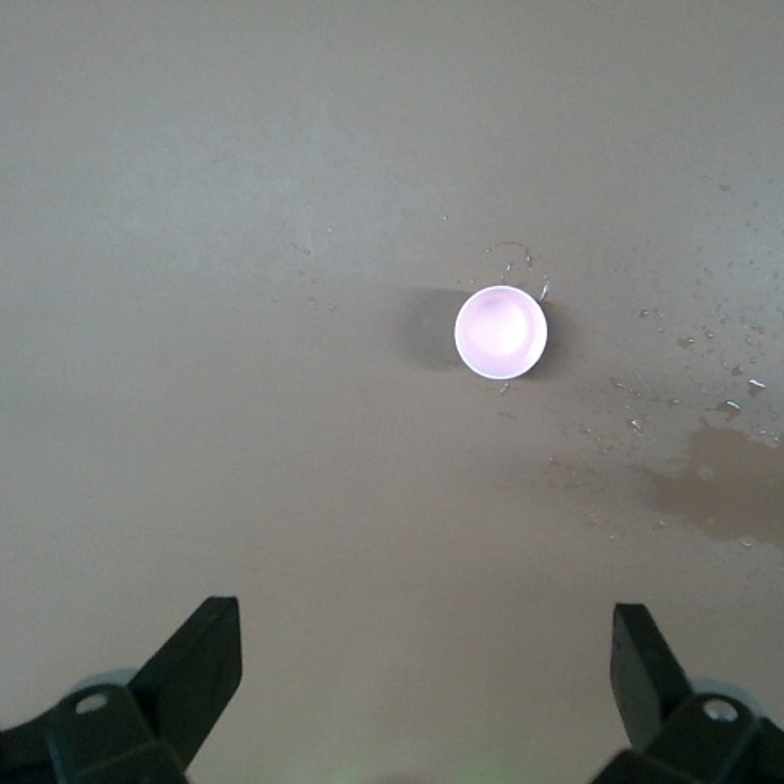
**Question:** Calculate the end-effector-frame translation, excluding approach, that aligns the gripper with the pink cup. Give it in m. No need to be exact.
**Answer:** Right 0.04 meters, up 0.09 meters.

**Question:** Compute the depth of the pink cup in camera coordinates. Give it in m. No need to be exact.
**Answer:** Approx. 0.57 meters.

